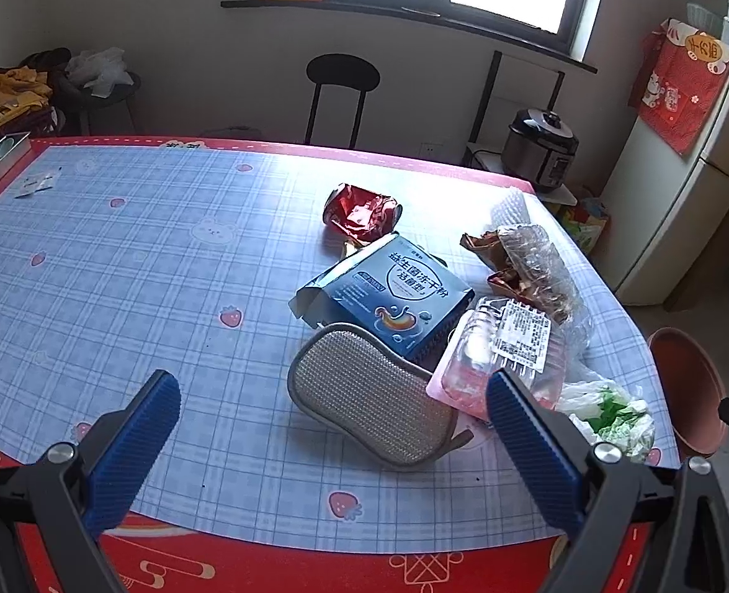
- Out of the crushed red can at [362, 215] and the spot at pixel [499, 89], which one is the farther away?
- The spot at pixel [499, 89] is the farther one.
- Please compute the straight-line distance between the crushed red can at [362, 215] and the spot at pixel [126, 149].
- Roughly 19.7 in.
- Give me the depth of the spot at pixel [517, 306].
- Roughly 14.2 in from the viewpoint.
- Say how far the spot at pixel [192, 437] is from the blue carton at [390, 292].
- About 9.8 in apart.
- Between the blue carton at [390, 292] and the spot at pixel [192, 437], what's closest to the camera?
- The spot at pixel [192, 437], I think.
- So which is further, the spot at pixel [62, 415] or the spot at pixel [126, 149]?
- The spot at pixel [126, 149], I'd say.
